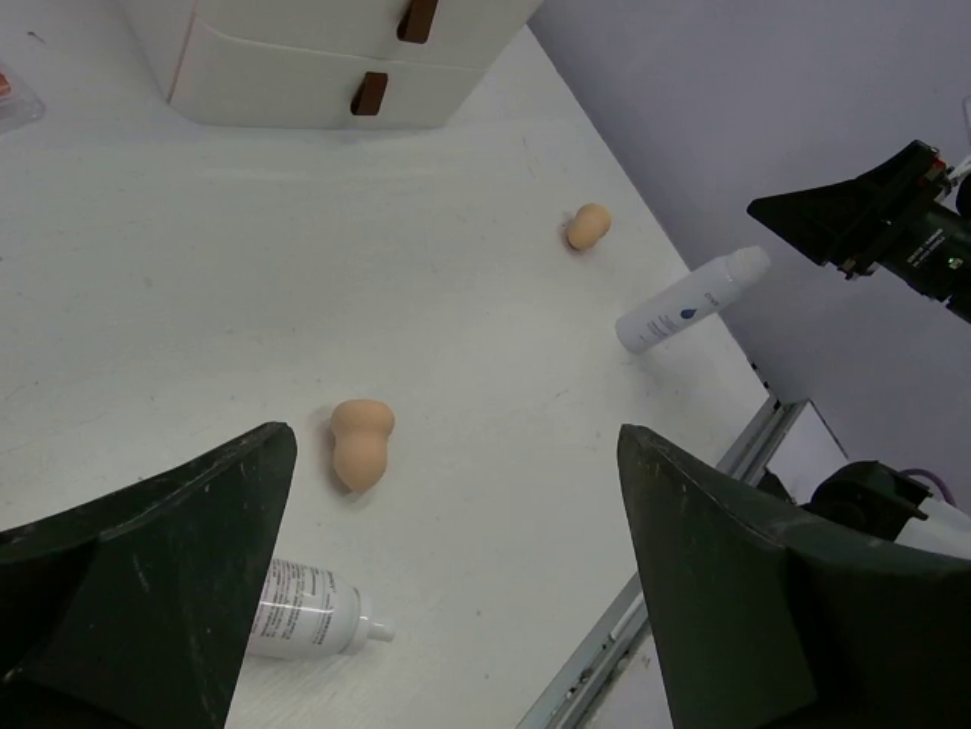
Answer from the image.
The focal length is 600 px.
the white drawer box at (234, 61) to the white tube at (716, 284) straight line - 41.5 centimetres
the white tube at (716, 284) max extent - 15.7 centimetres
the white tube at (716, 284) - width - 3.9 centimetres
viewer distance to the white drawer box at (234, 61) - 38.0 centimetres
